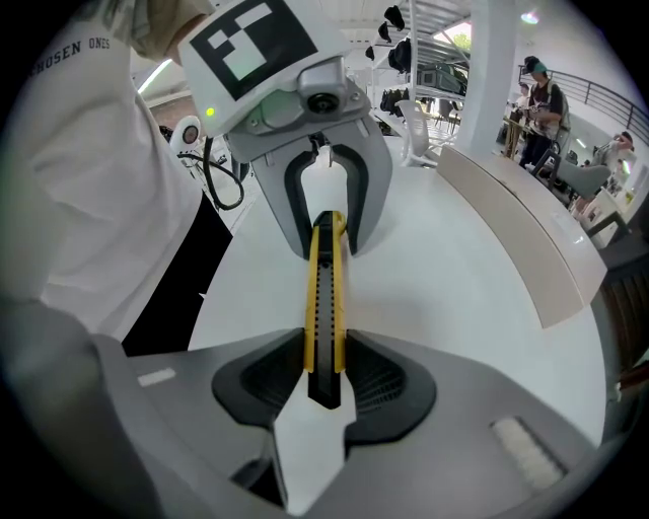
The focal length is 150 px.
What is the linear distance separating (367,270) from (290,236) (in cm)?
8.0

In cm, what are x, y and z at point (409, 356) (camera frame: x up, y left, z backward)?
(-5.0, -3.9, -6.1)

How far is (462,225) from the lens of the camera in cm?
16.5

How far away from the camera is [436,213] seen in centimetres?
18.3

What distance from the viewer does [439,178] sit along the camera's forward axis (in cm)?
23.7

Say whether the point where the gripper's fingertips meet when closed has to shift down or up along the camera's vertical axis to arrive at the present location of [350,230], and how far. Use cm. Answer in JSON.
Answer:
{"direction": "up", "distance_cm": 7.5}

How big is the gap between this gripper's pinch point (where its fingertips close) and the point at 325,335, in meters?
0.01

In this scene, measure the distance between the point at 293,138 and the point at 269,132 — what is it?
0.02 meters

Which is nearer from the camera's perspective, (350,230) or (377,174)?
(377,174)

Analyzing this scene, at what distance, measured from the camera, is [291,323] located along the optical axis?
120 mm

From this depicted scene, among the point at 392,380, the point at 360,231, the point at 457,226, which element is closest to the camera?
the point at 392,380

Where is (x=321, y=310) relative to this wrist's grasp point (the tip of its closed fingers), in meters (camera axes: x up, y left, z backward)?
(0.007, -0.002, -0.013)

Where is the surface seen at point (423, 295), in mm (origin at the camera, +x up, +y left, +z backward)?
(-37, -86, -123)

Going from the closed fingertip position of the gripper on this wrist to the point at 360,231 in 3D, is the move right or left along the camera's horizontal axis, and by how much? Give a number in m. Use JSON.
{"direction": "right", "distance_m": 0.035}

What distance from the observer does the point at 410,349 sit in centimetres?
6.8

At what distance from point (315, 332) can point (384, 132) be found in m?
3.59

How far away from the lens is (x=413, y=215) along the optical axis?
183 mm

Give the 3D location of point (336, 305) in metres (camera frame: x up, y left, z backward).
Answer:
(-0.042, -0.006, -0.120)

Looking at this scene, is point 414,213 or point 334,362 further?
point 414,213

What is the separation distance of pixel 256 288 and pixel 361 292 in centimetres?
10.3

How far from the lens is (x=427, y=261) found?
14.2 cm

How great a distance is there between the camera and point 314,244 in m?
0.14

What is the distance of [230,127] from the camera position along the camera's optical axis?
75 millimetres

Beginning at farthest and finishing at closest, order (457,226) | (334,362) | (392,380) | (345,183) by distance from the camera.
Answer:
(345,183) > (457,226) > (334,362) > (392,380)

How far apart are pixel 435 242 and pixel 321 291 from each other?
13.9 cm

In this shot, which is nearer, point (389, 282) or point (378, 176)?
point (378, 176)

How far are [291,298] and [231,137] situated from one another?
5.64 inches
